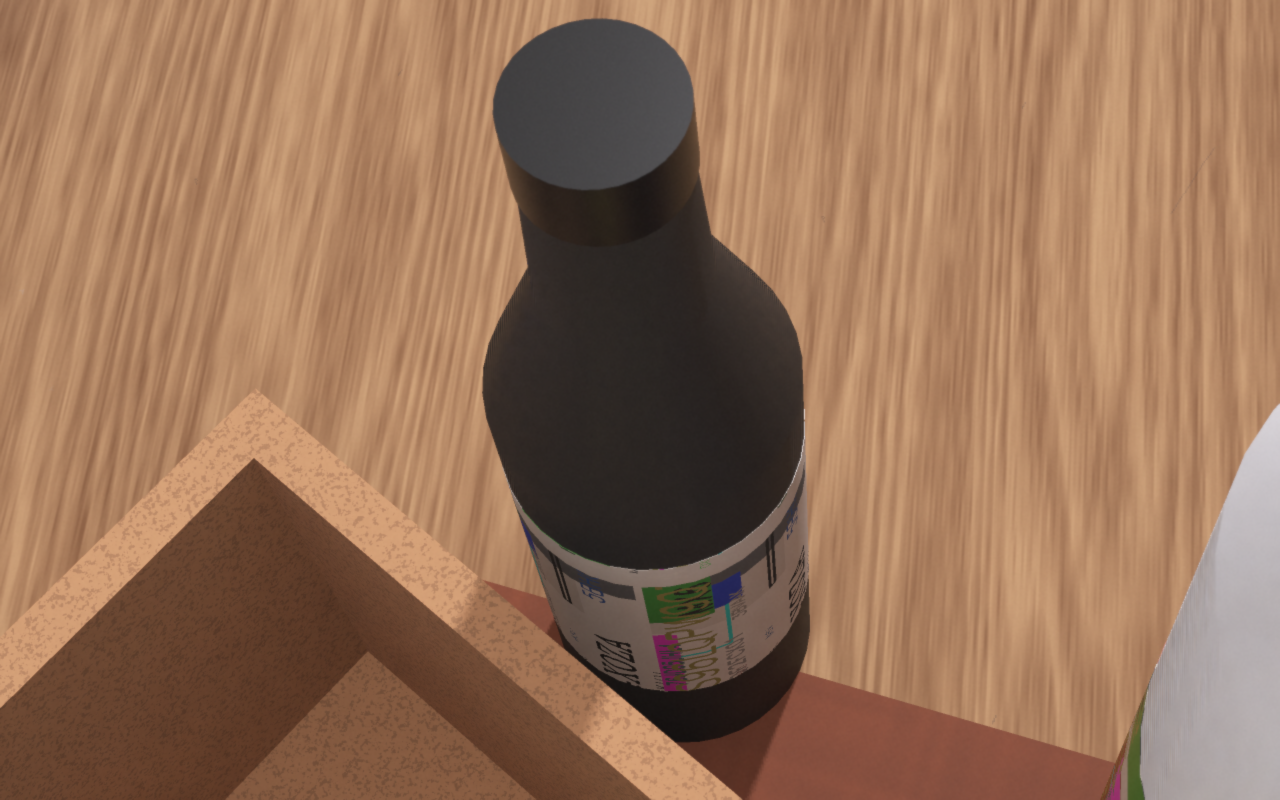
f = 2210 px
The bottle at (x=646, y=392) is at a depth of 37.5 cm.
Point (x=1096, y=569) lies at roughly 53.4 cm from the camera.
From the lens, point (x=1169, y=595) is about 53.0 cm away.
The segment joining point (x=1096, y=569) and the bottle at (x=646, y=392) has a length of 19.7 cm.
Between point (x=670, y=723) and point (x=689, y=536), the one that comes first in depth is point (x=689, y=536).
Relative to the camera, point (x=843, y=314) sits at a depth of 56.9 cm.
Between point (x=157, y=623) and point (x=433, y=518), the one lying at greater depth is point (x=433, y=518).
